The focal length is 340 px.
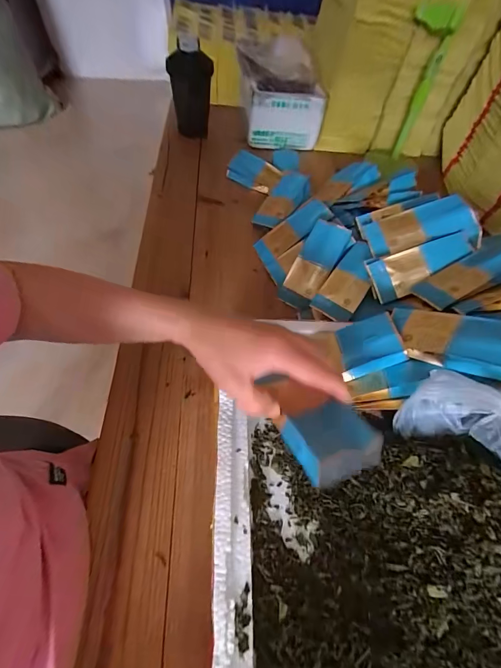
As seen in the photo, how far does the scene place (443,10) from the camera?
563mm

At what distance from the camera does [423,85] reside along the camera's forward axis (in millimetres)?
678

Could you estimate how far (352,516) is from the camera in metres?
0.31

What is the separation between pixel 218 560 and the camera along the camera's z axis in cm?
26.6

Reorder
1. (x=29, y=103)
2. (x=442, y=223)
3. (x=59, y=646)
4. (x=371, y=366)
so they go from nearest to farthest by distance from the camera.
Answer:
1. (x=59, y=646)
2. (x=371, y=366)
3. (x=442, y=223)
4. (x=29, y=103)

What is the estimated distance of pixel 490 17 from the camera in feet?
2.07

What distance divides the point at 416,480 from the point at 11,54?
1855 millimetres

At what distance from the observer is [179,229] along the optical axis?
0.55 m

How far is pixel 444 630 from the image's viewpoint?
26.2cm

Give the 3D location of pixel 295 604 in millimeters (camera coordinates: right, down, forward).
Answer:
(36, 215, 267)

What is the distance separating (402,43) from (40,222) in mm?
1973

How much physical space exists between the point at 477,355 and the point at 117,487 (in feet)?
1.21

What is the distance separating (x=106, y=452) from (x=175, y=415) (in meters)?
0.08

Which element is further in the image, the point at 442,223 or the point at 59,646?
the point at 442,223

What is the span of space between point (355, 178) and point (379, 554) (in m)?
0.52

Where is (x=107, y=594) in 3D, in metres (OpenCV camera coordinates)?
(-0.125, 0.228, 0.295)

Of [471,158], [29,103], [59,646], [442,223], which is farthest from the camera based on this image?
[29,103]

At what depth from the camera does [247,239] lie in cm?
51.8

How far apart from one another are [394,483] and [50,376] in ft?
2.30

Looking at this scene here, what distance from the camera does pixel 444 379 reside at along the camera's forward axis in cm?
28.7

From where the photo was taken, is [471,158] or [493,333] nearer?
[493,333]

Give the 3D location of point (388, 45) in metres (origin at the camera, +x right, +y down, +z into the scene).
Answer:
(0.254, -0.532, 0.622)

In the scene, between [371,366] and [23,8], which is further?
[23,8]
